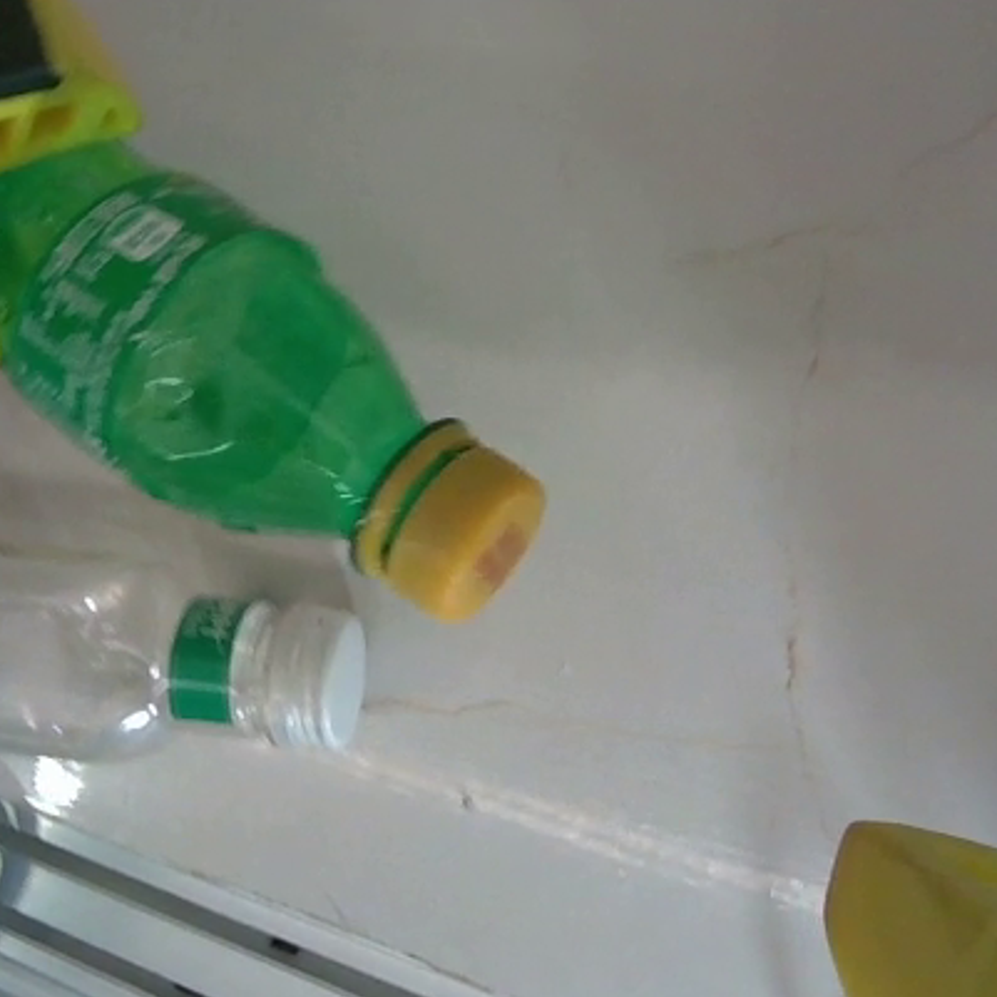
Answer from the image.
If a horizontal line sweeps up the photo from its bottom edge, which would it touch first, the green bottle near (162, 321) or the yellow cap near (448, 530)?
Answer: the yellow cap
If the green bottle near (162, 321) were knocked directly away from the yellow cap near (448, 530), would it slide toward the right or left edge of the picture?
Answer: left
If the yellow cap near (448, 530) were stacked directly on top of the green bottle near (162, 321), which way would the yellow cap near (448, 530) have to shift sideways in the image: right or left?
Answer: left
